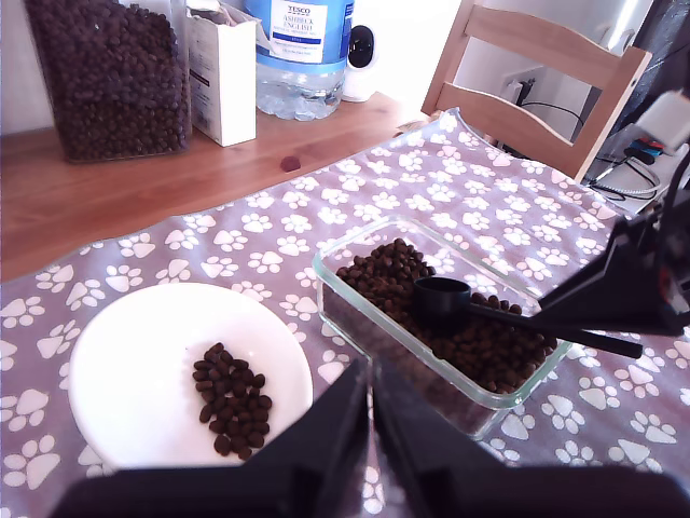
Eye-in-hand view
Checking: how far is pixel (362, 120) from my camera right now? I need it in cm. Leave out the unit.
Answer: 76.1
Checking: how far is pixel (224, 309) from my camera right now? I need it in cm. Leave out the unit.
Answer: 31.8
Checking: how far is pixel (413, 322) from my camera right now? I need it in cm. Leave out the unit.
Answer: 37.2
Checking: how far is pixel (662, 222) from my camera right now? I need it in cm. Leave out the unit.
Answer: 27.0
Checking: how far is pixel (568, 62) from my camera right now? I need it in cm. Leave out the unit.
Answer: 72.6
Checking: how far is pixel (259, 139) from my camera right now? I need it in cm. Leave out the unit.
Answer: 66.1
